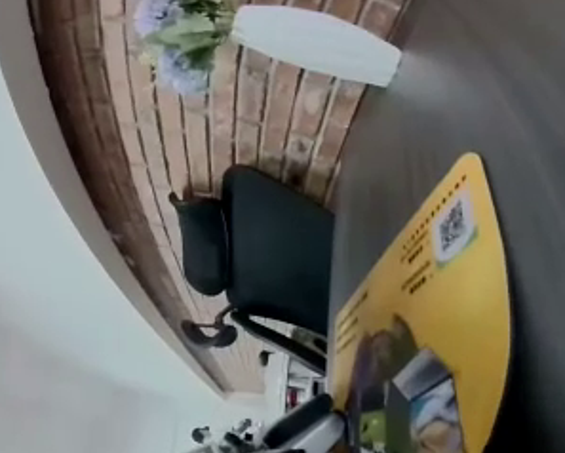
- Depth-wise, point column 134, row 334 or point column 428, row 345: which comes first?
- Point column 428, row 345.
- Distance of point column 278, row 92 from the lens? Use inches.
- 23.4 inches.
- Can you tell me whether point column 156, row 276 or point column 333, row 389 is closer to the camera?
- Point column 333, row 389.
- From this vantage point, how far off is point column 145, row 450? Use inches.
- 127.1 inches.
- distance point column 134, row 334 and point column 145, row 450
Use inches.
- 120.3 inches.
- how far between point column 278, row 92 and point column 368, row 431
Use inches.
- 23.5 inches.
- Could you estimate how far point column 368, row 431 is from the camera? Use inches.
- 6.9 inches.
